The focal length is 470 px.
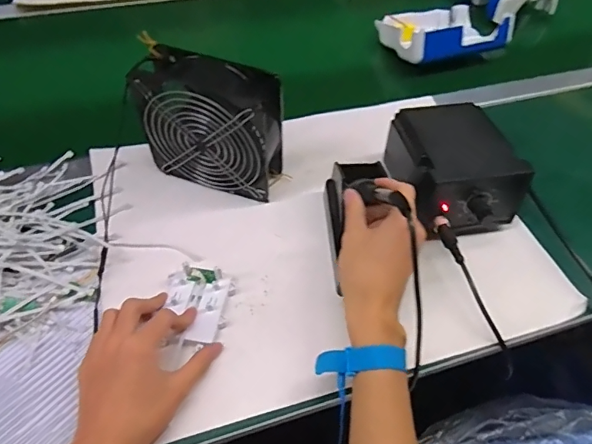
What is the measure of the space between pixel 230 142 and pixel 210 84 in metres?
0.06

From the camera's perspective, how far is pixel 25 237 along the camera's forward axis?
0.49m

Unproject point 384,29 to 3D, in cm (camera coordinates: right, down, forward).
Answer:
(14.3, -30.6, 76.5)

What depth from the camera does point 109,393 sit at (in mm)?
376

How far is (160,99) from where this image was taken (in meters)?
0.49

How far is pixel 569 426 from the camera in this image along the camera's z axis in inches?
22.19

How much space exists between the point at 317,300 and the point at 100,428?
9.17 inches

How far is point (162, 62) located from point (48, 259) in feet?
0.78

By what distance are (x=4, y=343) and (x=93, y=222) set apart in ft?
0.51

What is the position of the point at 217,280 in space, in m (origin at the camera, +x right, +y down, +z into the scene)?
(-0.079, 0.060, 0.480)

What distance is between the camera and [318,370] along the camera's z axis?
395 mm

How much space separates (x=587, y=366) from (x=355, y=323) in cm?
93.1

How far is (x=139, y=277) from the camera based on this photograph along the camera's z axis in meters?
0.49

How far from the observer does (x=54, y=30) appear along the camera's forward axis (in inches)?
33.36

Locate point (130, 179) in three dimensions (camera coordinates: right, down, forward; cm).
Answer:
(-20.3, -5.2, 59.4)

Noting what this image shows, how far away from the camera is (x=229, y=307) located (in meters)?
0.48

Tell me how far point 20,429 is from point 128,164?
0.32 meters

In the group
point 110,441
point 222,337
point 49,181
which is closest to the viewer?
point 110,441

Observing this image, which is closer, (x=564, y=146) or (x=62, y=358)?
(x=62, y=358)

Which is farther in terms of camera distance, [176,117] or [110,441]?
[176,117]

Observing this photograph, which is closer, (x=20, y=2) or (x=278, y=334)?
(x=278, y=334)

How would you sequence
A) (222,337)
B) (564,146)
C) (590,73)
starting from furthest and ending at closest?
(590,73), (564,146), (222,337)

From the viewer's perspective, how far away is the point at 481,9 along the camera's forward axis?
0.89 metres
